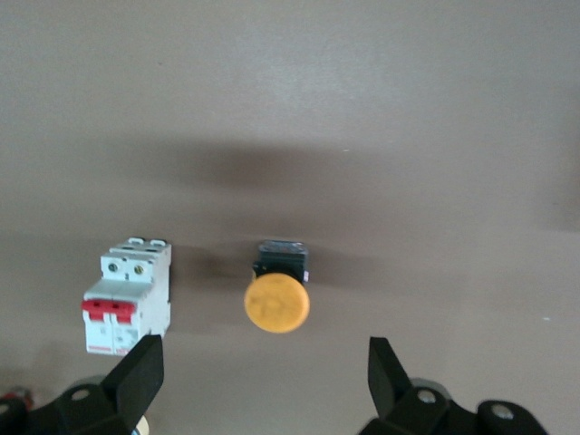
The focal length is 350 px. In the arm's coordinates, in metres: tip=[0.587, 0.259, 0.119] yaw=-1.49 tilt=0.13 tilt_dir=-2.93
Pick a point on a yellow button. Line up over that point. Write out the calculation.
Yellow button: at (276, 301)
Going straight down, the gripper lands at: (272, 299)
Offset right in the picture ≈ 0.003 m
Offset up in the picture ≈ -0.001 m
Picture right, in the arm's axes = (cos(yaw), sin(yaw)) = (cos(-1.49), sin(-1.49)) = (0.081, -0.997)
Picture up, in the arm's axes = (-sin(yaw), cos(yaw)) = (0.997, 0.081)
Move = offset right × picture right + offset up × picture up = 0.003 × (0.081, -0.997) + (-0.001) × (0.997, 0.081) = (-0.001, -0.003) m
Goal = tip + move = (0.587, 0.259) + (-0.001, -0.003) = (0.586, 0.256) m
Length of the move = √((-0.001)² + (-0.003)²) = 0.003 m
Lined up already (within 0.02 m)? 0.003 < 0.02, so yes
